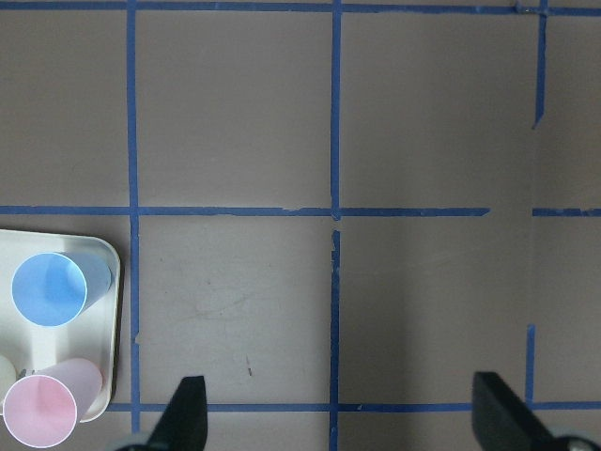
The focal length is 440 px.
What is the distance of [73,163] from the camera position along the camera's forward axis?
0.516m

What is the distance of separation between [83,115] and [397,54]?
37.8 cm

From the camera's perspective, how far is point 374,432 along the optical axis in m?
0.537

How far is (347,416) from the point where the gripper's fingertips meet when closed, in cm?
41.7

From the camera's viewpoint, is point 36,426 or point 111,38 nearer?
point 36,426

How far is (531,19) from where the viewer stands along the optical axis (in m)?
0.516

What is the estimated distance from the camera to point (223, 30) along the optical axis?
0.510 meters

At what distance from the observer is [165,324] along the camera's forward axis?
52.7cm

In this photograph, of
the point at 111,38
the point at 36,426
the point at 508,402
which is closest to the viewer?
the point at 508,402

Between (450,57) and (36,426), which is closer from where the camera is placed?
(36,426)

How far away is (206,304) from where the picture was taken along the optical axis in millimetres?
526

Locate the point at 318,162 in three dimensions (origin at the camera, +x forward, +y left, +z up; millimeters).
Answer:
(520, -19, 78)

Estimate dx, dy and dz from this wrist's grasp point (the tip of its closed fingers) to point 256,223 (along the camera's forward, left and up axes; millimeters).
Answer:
(362, 68, 62)

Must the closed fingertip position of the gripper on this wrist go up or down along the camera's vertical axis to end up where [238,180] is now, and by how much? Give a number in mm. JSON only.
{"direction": "up", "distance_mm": 113}

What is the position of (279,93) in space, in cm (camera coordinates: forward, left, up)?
(51.5, 2.8, 15.8)

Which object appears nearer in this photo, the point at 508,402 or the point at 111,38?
the point at 508,402

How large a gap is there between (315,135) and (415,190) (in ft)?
0.446

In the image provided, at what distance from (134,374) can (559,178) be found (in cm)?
56.6

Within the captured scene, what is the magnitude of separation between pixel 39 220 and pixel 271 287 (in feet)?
0.944

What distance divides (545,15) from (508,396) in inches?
21.35

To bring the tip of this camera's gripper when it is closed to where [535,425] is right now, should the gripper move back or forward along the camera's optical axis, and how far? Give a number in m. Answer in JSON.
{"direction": "back", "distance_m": 0.048}

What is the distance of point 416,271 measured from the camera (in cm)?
52.8

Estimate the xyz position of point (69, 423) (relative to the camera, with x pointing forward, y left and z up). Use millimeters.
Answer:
(461, 248, -208)

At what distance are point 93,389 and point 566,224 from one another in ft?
1.935

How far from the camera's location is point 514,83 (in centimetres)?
51.9

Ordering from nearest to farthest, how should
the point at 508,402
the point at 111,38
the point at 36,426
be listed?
the point at 508,402 → the point at 36,426 → the point at 111,38

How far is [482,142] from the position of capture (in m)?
0.522
